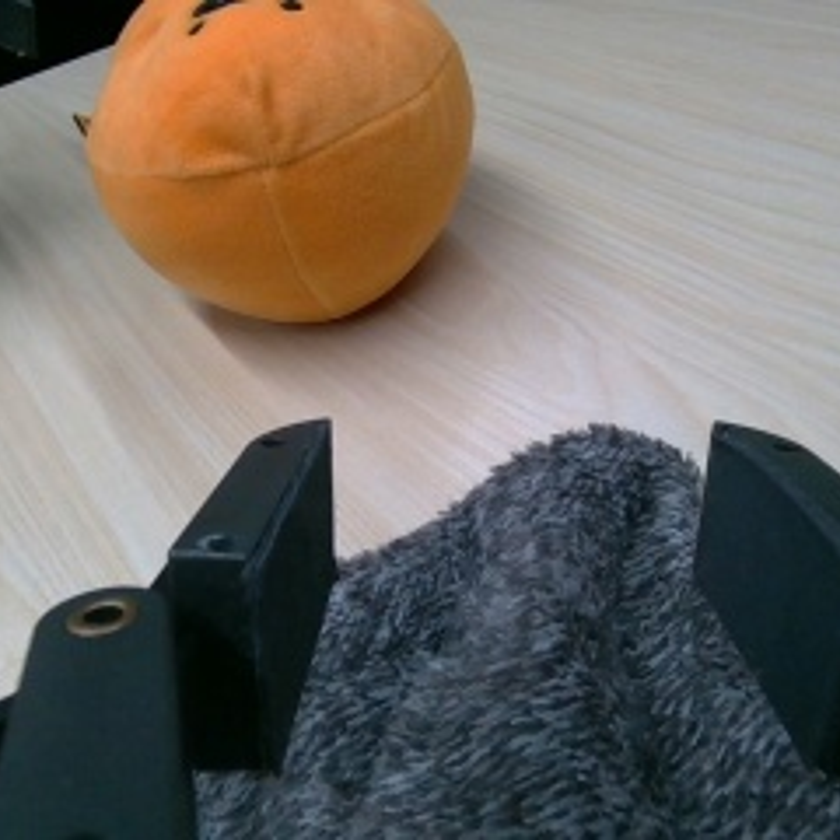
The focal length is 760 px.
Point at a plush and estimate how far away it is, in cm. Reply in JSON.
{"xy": [281, 127], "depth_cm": 20.5}
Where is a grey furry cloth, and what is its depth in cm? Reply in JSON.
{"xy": [533, 701], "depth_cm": 13.0}
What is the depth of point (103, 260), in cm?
33.0
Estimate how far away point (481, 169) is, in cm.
33.7
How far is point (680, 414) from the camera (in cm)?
21.5
